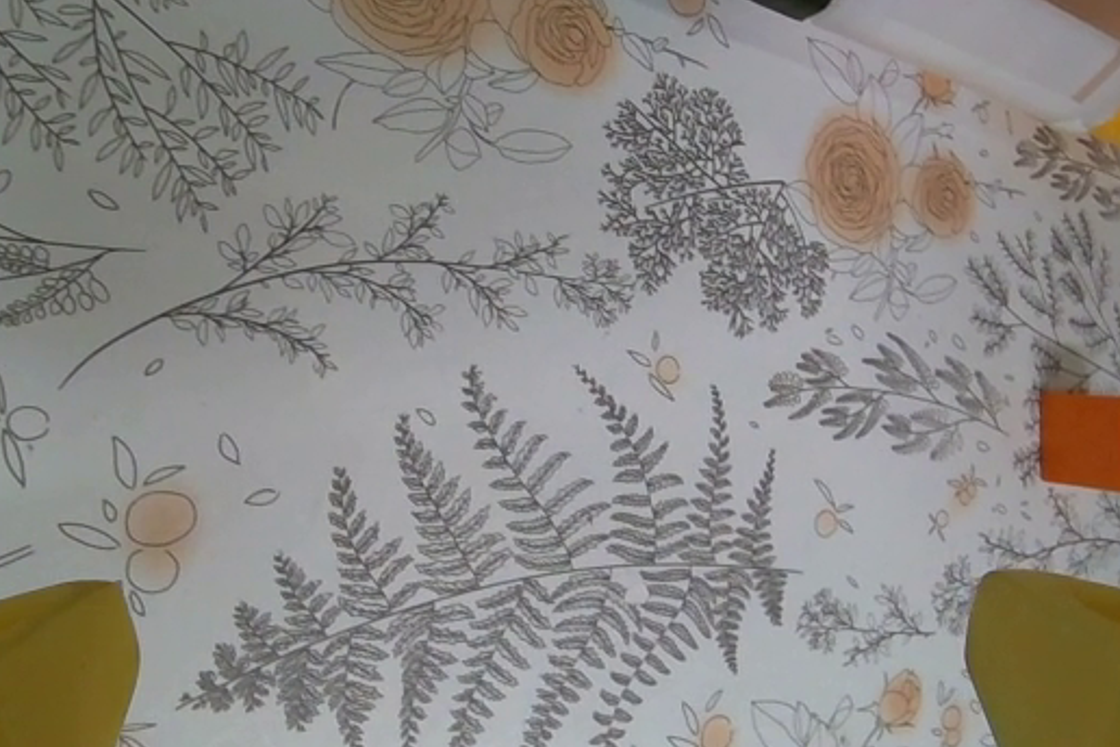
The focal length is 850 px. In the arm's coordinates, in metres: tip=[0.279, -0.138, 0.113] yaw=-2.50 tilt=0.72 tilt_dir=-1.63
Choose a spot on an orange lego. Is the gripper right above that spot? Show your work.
Orange lego: at (1095, 435)
Going straight down, the gripper lands at: (321, 501)
Error right in the picture ≈ 0.259 m
Error up in the picture ≈ 0.000 m
Picture right, in the arm's axes = (cos(yaw), sin(yaw)) = (cos(-2.50), sin(-2.50)) = (-0.801, -0.598)
Picture up, in the arm's axes = (-sin(yaw), cos(yaw)) = (0.598, -0.801)
Move = error right × picture right + error up × picture up = 0.259 × (-0.801, -0.598) + 0.000 × (0.598, -0.801) = (-0.207, -0.155) m
Target = tip + move = (0.279, -0.138) + (-0.207, -0.155) = (0.072, -0.293) m
Distance to move = √((-0.207)² + (-0.155)²) = 0.259 m
Lined up (within 0.02 m)? 0.259 ≥ 0.02, so no
